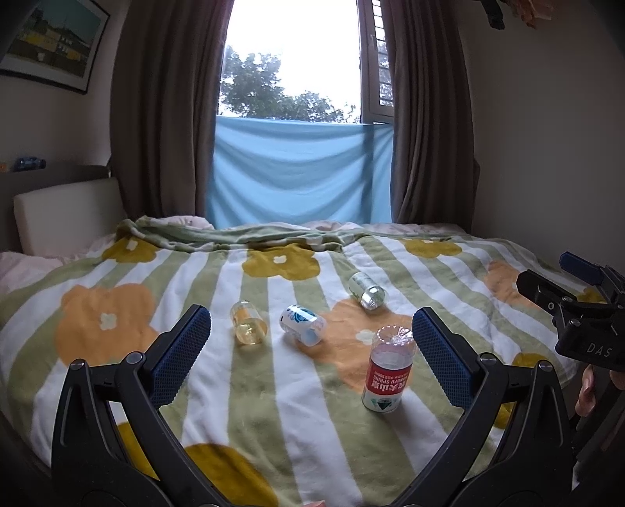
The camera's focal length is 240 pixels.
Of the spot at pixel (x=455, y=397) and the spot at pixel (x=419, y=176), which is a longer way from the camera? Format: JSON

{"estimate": "spot at pixel (x=419, y=176)"}

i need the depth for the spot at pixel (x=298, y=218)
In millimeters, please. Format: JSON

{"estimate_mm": 1344}

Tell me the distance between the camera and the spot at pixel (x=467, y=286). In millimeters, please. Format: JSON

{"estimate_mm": 666}

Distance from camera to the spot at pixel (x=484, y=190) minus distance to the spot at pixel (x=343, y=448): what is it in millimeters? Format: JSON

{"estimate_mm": 1187}

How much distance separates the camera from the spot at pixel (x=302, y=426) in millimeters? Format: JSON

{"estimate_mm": 287}

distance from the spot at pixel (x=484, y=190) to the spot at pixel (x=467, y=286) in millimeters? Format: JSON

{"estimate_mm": 1224}

